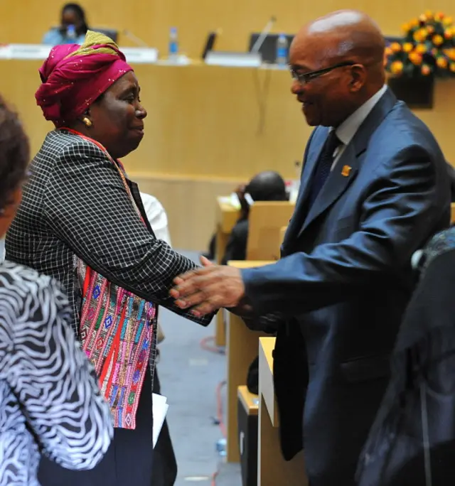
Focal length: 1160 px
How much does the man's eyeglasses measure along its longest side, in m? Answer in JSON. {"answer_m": 0.15}
